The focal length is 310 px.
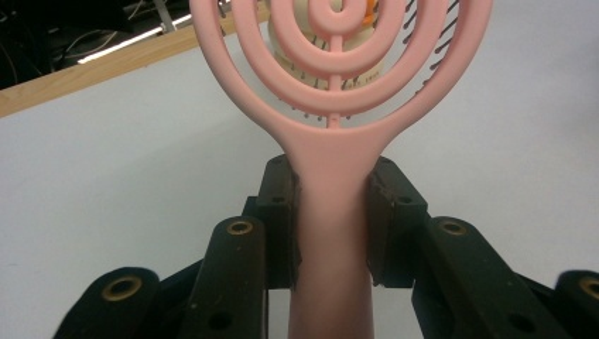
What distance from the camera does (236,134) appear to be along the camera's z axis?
0.261 metres

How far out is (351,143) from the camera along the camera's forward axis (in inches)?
2.83

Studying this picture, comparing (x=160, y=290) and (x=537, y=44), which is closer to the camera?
(x=160, y=290)

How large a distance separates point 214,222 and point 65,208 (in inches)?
4.60

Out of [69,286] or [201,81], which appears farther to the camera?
[201,81]

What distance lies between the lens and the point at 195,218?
215 millimetres

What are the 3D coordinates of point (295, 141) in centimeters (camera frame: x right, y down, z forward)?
(-0.1, -0.7, 7.3)

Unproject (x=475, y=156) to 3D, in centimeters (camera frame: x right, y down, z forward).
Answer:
(13.3, -1.1, 23.0)

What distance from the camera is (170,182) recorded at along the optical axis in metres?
0.234

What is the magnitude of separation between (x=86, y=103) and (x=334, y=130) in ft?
1.058

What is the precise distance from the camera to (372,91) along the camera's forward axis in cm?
6.9

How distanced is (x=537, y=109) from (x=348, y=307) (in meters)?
0.271

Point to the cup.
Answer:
[360,37]

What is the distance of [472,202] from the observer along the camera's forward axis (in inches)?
8.14

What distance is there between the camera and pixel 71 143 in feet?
0.879

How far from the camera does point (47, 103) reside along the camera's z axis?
1.004 feet

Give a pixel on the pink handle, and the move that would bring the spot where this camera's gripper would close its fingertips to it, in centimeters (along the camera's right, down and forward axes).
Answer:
(332,233), offset (-0.1, 0.9, -3.5)

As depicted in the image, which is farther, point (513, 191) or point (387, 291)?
point (513, 191)

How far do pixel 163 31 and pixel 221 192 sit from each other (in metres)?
1.643
